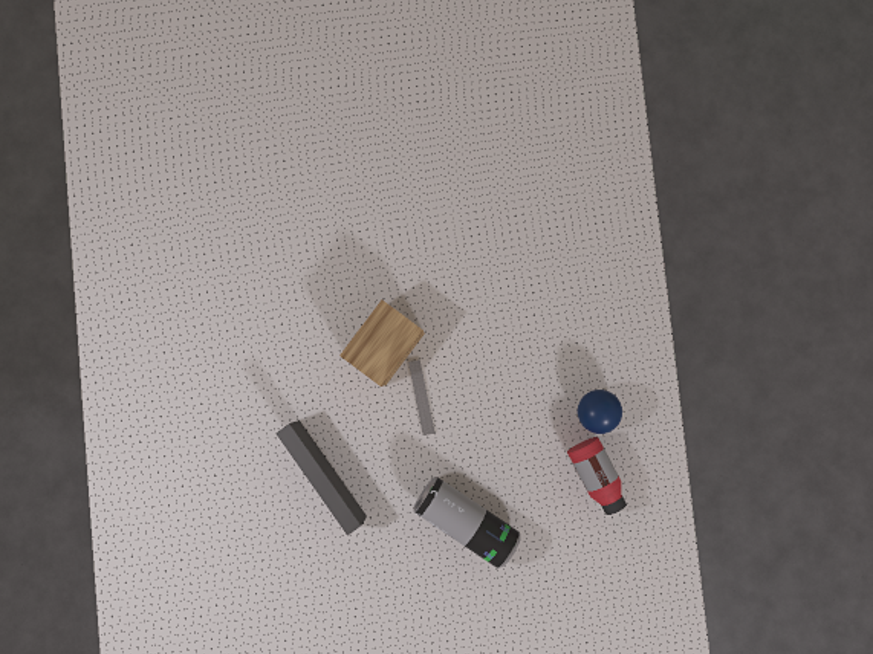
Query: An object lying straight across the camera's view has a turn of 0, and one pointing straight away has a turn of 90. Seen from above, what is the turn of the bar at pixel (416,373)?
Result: 78 degrees
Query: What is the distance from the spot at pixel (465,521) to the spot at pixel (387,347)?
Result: 23.5 cm
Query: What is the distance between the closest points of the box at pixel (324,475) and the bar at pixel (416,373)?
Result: 12.0 cm
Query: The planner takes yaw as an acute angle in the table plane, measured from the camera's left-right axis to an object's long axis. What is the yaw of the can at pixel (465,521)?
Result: 34 degrees
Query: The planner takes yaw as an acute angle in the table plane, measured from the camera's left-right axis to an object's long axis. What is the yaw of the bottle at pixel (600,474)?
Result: 63 degrees
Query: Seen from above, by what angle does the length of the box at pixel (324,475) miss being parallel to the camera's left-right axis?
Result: 54 degrees
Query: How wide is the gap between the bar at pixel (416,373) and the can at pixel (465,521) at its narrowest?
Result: 5.5 cm
